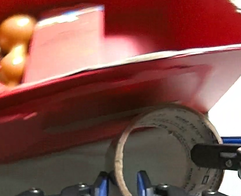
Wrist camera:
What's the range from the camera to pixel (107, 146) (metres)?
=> 0.233 m.
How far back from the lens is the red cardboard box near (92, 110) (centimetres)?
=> 16.0 cm.
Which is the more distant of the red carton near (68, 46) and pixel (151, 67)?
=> The red carton near (68, 46).
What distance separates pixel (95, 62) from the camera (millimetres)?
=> 226 mm.
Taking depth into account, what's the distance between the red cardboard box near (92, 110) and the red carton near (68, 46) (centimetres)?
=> 10.7 cm.
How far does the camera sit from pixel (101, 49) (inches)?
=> 9.3 in.
